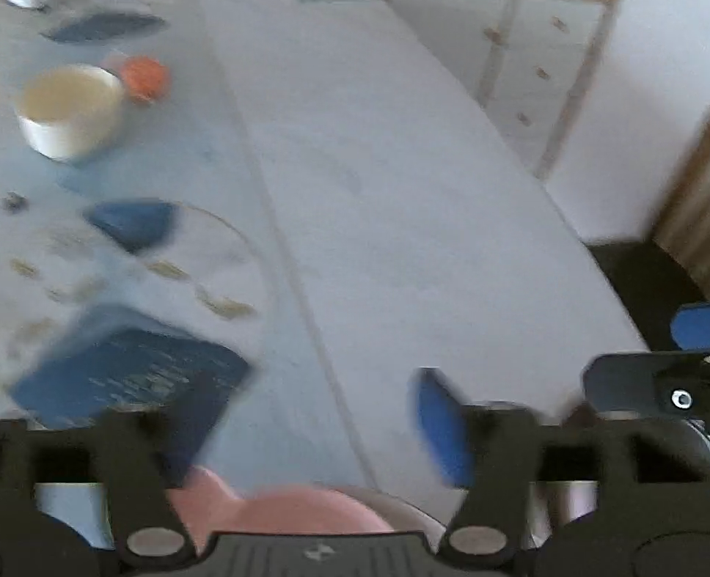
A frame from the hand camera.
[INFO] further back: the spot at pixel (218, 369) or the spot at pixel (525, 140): spot at pixel (525, 140)
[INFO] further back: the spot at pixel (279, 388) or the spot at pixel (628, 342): spot at pixel (628, 342)
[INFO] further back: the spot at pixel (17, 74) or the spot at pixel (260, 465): spot at pixel (17, 74)
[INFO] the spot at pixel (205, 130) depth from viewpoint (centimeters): 57
